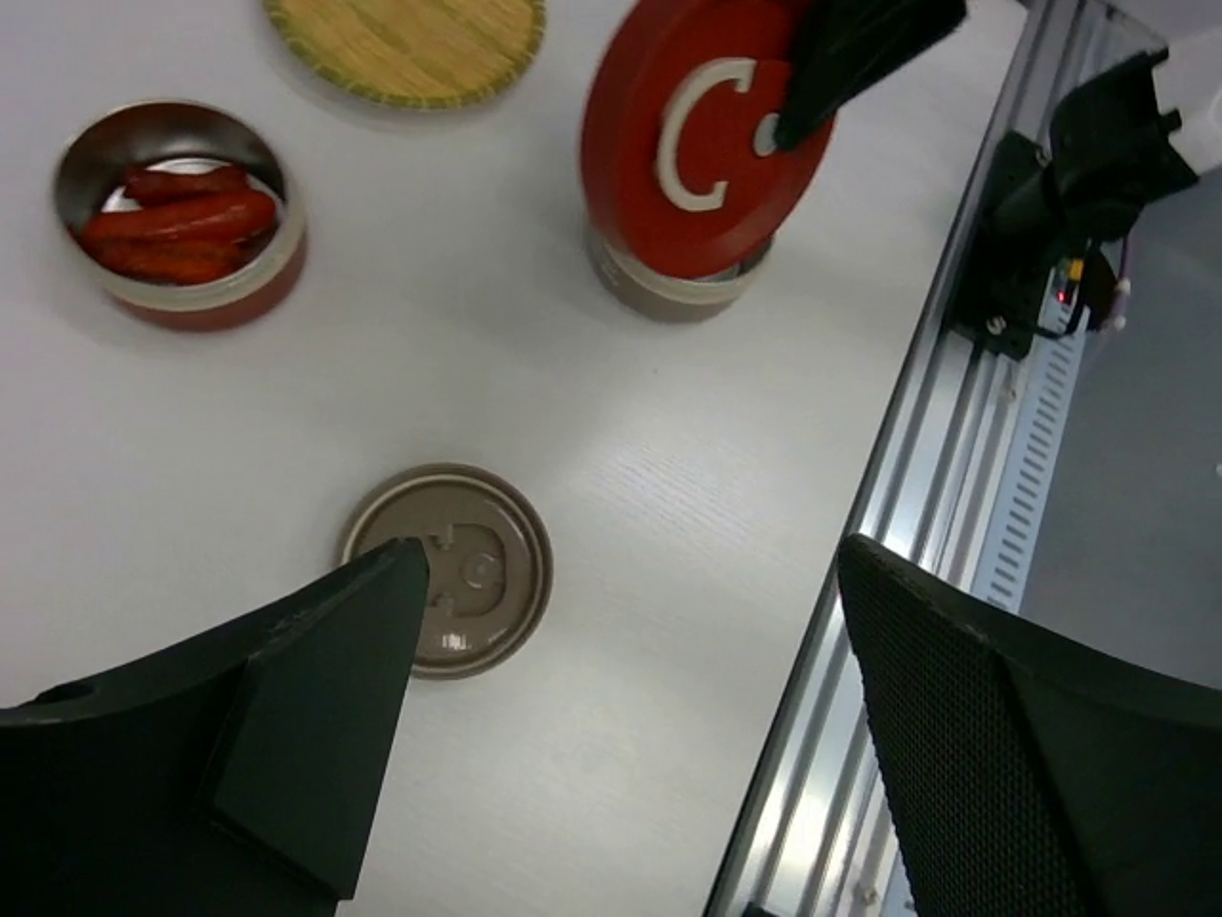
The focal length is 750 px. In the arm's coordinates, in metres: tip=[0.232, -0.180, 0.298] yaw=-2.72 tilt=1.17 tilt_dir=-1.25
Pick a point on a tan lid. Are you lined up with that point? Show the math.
Tan lid: pixel (482, 533)
Spot straight below the gripper: (517, 635)
Error right in the picture ≈ -0.021 m
Error up in the picture ≈ 0.056 m
Picture right, in the arm's axes = (cos(yaw), sin(yaw)) = (cos(-2.72), sin(-2.72)) = (-0.912, -0.409)
Picture up, in the arm's axes = (-sin(yaw), cos(yaw)) = (0.409, -0.912)
Move = error right × picture right + error up × picture up = -0.021 × (-0.912, -0.409) + 0.056 × (0.409, -0.912) = (0.042, -0.042) m
Goal = tip + move = (0.232, -0.180) + (0.042, -0.042) = (0.274, -0.222) m
Distance to move = √(0.042² + (-0.042)²) = 0.059 m
Lined up (within 0.02 m)? 0.059 ≥ 0.02, so no
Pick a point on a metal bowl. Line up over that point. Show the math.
Metal bowl: pixel (167, 134)
Spot straight below the gripper: (517, 635)
Error right in the picture ≈ -0.201 m
Error up in the picture ≈ 0.258 m
Picture right, in the arm's axes = (cos(yaw), sin(yaw)) = (cos(-2.72), sin(-2.72)) = (-0.912, -0.409)
Picture up, in the arm's axes = (-sin(yaw), cos(yaw)) = (0.409, -0.912)
Move = error right × picture right + error up × picture up = -0.201 × (-0.912, -0.409) + 0.258 × (0.409, -0.912) = (0.289, -0.153) m
Goal = tip + move = (0.232, -0.180) + (0.289, -0.153) = (0.521, -0.333) m
Distance to move = √(0.289² + (-0.153)²) = 0.327 m
Already lined up (within 0.02 m)? 0.327 ≥ 0.02, so no
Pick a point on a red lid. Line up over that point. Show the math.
Red lid: pixel (690, 186)
Spot straight below the gripper: (517, 635)
Error right in the picture ≈ 0.050 m
Error up in the picture ≈ 0.168 m
Picture right, in the arm's axes = (cos(yaw), sin(yaw)) = (cos(-2.72), sin(-2.72)) = (-0.912, -0.409)
Picture up, in the arm's axes = (-sin(yaw), cos(yaw)) = (0.409, -0.912)
Move = error right × picture right + error up × picture up = 0.050 × (-0.912, -0.409) + 0.168 × (0.409, -0.912) = (0.023, -0.174) m
Goal = tip + move = (0.232, -0.180) + (0.023, -0.174) = (0.255, -0.354) m
Distance to move = √(0.023² + (-0.174)²) = 0.176 m
Already lined up (within 0.02 m)? 0.176 ≥ 0.02, so no
